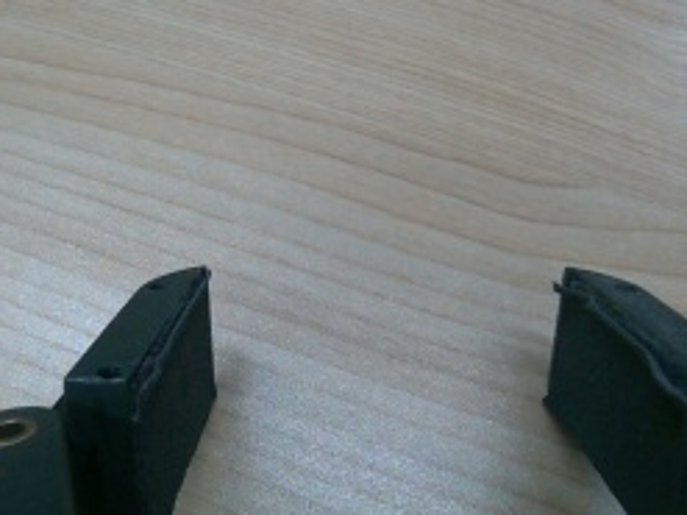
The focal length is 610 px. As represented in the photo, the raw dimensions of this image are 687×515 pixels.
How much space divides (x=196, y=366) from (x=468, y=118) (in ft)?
0.294

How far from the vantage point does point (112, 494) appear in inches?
2.50

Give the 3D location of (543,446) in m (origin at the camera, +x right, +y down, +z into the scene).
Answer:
(0.034, 0.032, 0.102)

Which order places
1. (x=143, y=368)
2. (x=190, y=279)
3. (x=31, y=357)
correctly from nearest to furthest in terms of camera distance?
(x=143, y=368)
(x=190, y=279)
(x=31, y=357)

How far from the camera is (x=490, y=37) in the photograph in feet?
0.511

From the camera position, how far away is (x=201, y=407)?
0.314 ft

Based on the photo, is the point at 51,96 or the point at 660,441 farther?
the point at 51,96

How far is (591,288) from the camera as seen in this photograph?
8.5 cm

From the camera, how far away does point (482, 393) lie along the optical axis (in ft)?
0.350

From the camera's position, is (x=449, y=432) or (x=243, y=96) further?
(x=243, y=96)

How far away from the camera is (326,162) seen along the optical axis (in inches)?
5.25

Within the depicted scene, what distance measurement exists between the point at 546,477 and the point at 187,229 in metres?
0.081

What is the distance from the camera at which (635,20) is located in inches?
6.29

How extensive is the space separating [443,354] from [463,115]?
6.0 cm

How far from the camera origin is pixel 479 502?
9.7cm

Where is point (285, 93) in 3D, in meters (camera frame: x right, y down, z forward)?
(-0.014, -0.039, 0.144)

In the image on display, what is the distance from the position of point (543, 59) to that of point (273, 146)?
71 mm

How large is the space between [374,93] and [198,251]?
57mm

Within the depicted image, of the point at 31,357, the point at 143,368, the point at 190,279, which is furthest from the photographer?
the point at 31,357

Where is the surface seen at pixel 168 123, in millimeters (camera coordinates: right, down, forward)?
(-40, -31, 139)

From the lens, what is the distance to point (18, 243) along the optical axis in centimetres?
12.1

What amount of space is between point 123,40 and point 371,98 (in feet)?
0.215

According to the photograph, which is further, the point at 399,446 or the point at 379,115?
the point at 379,115
